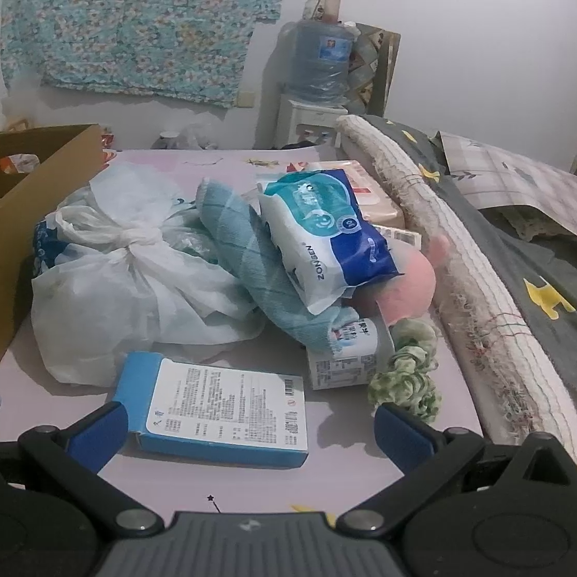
Q: How long do you think the flat blue carton located at (x=223, y=409) is?
A. 8.8 cm
B. 13.3 cm
A: B
